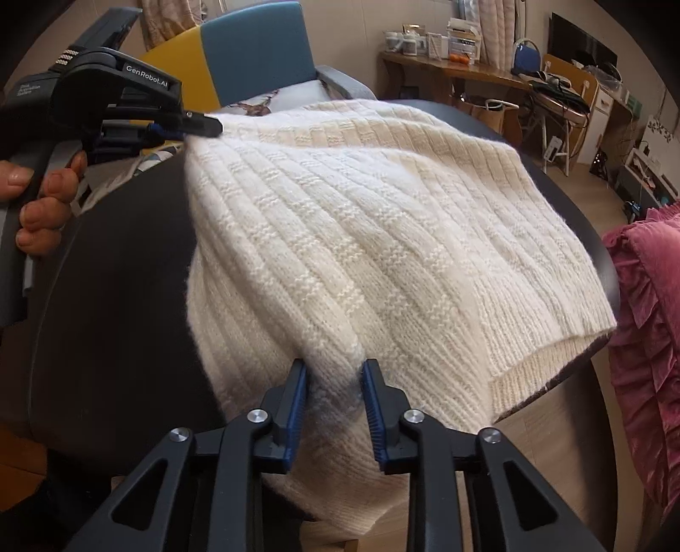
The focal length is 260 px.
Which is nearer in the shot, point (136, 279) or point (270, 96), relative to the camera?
point (136, 279)

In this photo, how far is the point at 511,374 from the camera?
13.0cm

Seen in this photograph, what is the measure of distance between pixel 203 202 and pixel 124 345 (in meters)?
0.181

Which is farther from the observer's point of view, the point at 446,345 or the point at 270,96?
the point at 270,96

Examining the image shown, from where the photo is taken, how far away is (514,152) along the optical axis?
220 mm

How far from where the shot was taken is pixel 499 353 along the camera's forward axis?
134 millimetres

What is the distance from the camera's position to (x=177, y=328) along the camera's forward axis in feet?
0.666

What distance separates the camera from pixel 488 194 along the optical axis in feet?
0.726

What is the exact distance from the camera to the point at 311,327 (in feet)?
0.370

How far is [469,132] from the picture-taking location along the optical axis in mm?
337

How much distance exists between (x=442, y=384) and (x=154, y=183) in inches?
20.93

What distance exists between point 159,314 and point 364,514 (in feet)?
0.787

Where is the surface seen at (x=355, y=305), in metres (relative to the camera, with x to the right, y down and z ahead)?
(0.009, 0.004, 0.121)

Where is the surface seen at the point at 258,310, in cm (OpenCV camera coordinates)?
(-3.8, 0.7, 12.6)

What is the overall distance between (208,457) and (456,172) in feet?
0.976

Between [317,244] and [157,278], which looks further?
[157,278]

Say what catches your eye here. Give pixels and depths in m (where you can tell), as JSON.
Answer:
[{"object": "cluttered desk", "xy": [463, 73]}, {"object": "dark round table", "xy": [114, 297], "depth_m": 0.235}, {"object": "sweater", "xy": [361, 229], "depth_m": 0.135}]

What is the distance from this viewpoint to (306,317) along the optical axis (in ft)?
0.375
